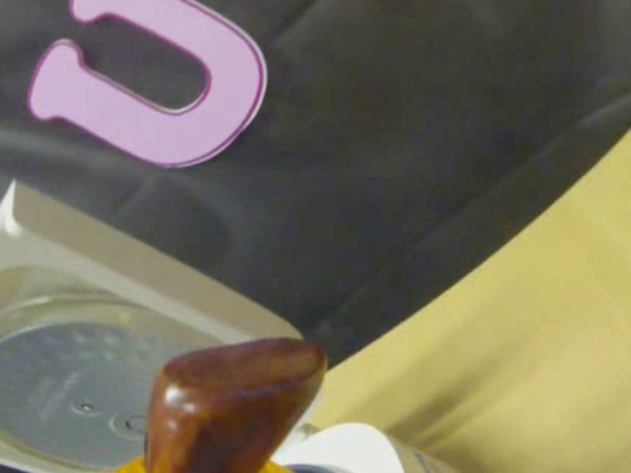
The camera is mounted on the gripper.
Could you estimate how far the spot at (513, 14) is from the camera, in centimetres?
Approx. 47.2 cm.
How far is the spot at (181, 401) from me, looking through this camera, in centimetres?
Approx. 7.2 cm.
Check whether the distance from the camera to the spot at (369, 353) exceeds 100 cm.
No.
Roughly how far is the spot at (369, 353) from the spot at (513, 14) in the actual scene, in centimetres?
Approx. 53.3 cm.
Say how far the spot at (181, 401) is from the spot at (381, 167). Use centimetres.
Approx. 53.6 cm.
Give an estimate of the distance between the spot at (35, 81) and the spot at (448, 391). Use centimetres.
Approx. 66.4 cm.
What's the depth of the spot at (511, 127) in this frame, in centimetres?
Approx. 55.6 cm.
